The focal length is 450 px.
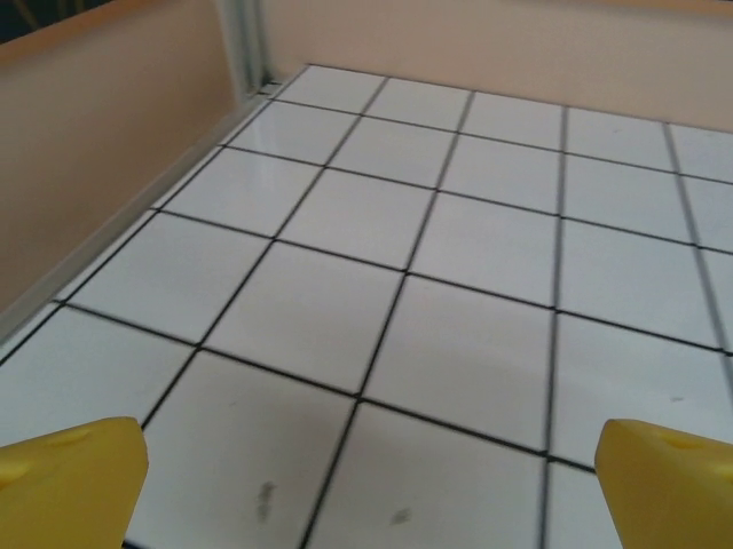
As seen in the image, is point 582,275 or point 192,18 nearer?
point 582,275

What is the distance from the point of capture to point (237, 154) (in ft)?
1.343

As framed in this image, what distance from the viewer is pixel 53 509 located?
0.224ft

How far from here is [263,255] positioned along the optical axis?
1.053 ft

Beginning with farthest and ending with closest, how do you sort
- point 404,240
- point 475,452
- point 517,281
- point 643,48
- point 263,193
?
1. point 643,48
2. point 263,193
3. point 404,240
4. point 517,281
5. point 475,452

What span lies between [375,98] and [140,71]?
230mm

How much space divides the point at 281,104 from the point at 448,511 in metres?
0.416

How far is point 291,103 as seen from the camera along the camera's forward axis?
480mm

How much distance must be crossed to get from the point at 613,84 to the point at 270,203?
371 mm

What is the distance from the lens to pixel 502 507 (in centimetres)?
20.9

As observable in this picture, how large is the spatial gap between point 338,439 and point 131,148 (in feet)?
1.100

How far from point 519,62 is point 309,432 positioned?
0.435 m

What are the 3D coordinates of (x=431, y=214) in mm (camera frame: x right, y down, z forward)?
(53, -49, 356)

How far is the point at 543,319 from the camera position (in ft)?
0.937

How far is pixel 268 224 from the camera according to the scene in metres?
0.343

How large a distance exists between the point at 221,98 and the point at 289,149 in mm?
175

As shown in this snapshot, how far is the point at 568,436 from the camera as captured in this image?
9.19 inches

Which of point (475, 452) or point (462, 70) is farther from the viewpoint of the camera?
point (462, 70)

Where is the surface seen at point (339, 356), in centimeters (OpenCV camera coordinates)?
(-1.4, 4.6, 26.4)

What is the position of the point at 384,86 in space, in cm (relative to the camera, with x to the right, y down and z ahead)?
(2.3, -21.6, 51.2)

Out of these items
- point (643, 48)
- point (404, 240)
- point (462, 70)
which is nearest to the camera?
point (404, 240)

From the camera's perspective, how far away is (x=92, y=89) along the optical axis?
362mm

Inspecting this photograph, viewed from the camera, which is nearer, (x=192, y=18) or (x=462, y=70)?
(x=192, y=18)
